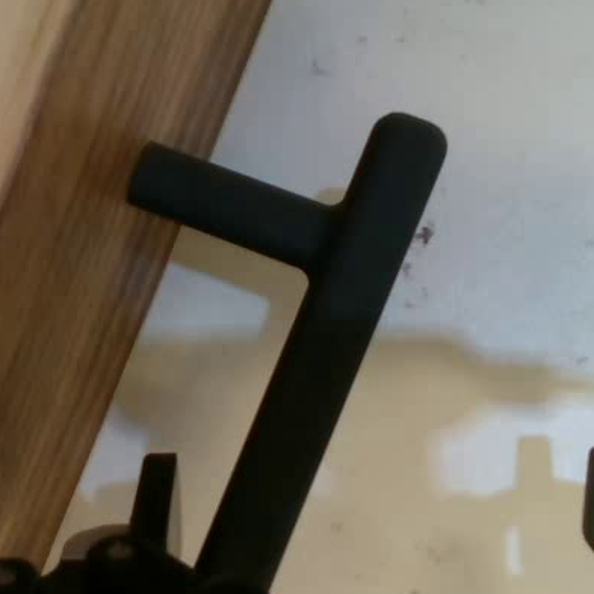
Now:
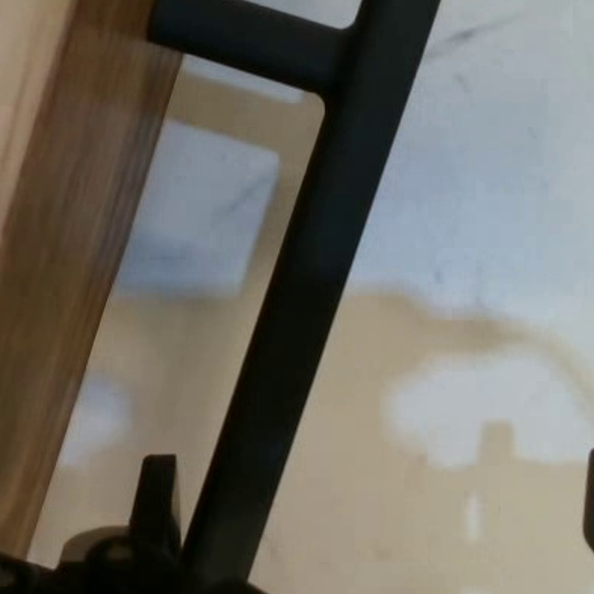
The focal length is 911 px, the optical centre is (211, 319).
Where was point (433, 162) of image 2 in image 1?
out of view
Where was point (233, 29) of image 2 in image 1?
moved
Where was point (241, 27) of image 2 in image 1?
moved
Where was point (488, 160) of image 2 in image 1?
out of view
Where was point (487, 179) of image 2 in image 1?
out of view
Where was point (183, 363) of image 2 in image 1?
out of view
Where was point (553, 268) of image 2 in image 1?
out of view
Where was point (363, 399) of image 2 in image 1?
out of view
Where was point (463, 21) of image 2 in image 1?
out of view
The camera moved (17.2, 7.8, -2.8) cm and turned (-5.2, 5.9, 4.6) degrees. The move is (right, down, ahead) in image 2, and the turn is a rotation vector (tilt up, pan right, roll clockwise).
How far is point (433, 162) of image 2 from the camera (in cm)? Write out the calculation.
In image 1: out of view, so can't triangulate
Estimated depth ≈ 25.1 cm
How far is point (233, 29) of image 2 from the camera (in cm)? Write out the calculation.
In image 1: it moved, so can't triangulate
Estimated depth ≈ 17.0 cm
